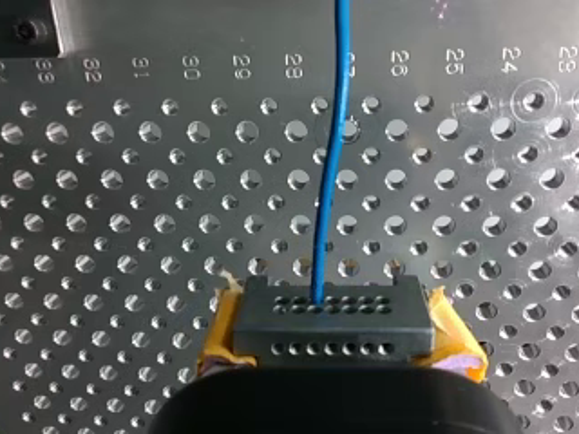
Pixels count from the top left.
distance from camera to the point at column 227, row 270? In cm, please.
approx. 24.6 cm

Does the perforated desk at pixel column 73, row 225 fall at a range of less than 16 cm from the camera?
nope

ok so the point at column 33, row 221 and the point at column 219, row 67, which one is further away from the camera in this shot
the point at column 33, row 221

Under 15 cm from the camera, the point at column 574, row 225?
nope

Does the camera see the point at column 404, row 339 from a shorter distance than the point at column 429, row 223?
yep

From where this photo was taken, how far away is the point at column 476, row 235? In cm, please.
approx. 22.2 cm

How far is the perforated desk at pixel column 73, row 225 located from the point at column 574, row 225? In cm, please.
approx. 21.3 cm

